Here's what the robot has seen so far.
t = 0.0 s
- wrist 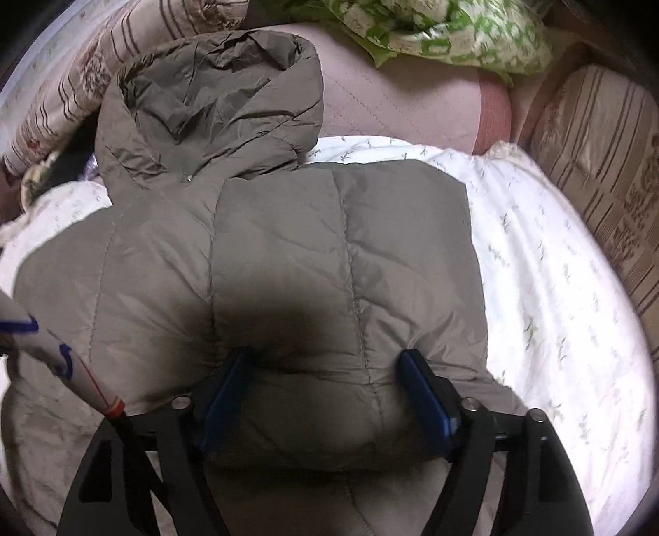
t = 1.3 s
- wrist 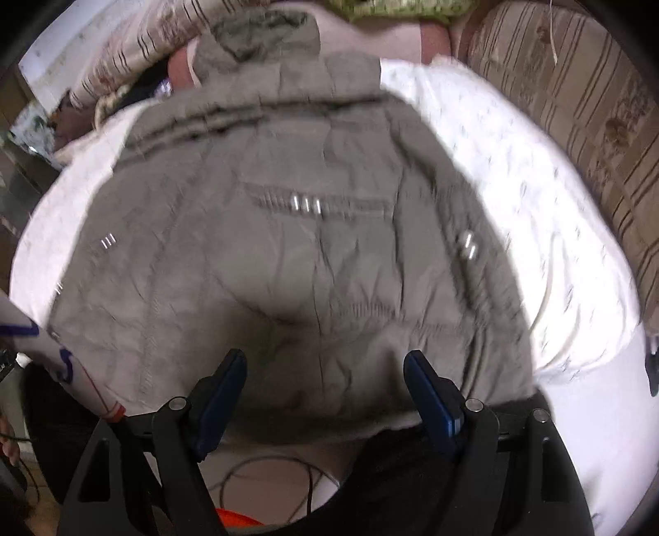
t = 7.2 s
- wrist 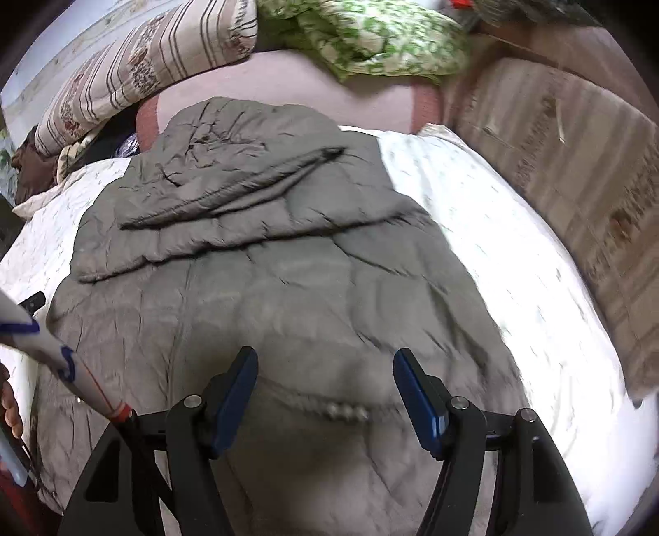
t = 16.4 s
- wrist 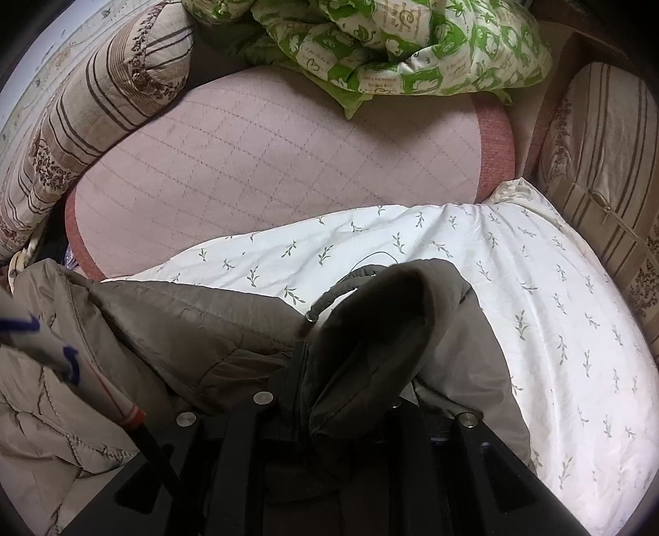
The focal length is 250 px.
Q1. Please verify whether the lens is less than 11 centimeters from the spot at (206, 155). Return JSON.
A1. {"value": false}

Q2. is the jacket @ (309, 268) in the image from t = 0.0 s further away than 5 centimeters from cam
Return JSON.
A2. {"value": true}

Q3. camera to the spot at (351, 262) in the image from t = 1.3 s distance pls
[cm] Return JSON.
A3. {"value_cm": 16.0}

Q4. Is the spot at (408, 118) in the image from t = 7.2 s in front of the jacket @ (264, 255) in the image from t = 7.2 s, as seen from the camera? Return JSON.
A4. {"value": false}

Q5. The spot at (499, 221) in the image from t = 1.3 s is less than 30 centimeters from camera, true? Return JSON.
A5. {"value": true}

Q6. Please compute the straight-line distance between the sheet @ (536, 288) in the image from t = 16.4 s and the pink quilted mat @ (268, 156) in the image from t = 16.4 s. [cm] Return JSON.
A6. {"value_cm": 30.7}

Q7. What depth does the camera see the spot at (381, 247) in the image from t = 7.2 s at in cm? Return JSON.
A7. {"value_cm": 23.7}

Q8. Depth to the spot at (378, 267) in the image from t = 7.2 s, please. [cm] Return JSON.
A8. {"value_cm": 22.3}

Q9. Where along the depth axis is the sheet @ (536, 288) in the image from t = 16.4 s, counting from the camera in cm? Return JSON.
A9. {"value_cm": 18.4}

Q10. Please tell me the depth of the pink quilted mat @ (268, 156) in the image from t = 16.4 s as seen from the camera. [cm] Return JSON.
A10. {"value_cm": 24.4}

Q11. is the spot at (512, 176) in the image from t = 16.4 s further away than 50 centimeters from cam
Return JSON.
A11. {"value": false}

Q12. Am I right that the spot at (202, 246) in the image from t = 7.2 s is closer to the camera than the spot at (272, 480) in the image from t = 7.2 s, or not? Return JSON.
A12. {"value": false}

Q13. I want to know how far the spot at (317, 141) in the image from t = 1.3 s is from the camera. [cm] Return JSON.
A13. {"value_cm": 22.6}

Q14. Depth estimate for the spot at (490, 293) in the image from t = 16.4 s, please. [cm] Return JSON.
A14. {"value_cm": 19.1}

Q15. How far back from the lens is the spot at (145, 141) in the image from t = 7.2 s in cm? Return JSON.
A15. {"value_cm": 44.5}

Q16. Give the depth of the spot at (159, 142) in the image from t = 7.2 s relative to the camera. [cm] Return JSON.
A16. {"value_cm": 25.3}

